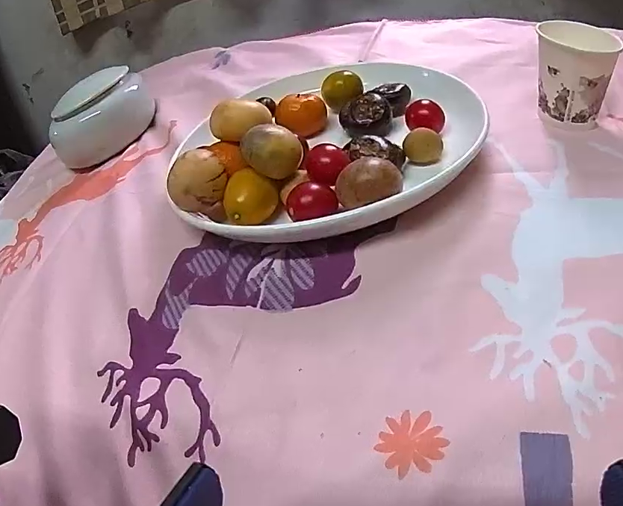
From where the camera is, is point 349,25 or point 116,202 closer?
point 116,202

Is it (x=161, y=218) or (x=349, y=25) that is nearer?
(x=161, y=218)

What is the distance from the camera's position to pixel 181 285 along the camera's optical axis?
30.5 cm

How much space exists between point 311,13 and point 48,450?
1044 millimetres

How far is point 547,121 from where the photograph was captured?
344 millimetres

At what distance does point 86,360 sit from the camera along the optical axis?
0.289 m

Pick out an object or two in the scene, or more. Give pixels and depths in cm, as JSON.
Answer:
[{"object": "paper cup", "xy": [577, 72], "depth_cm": 29.2}]

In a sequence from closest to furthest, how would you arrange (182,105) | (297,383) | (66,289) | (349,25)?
(297,383) → (66,289) → (182,105) → (349,25)

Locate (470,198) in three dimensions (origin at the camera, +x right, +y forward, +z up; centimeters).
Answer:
(10.6, 30.1, 4.0)

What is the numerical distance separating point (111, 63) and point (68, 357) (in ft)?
3.814

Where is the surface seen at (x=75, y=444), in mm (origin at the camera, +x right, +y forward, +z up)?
(-154, 243, -108)

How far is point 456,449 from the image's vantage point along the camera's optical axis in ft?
0.605

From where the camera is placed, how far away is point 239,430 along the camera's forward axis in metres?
0.221

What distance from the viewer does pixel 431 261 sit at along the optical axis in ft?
0.881

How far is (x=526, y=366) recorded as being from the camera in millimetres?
204

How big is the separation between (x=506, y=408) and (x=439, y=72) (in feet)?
1.019

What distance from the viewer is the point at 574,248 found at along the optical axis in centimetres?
24.5

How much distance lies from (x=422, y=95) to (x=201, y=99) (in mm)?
270
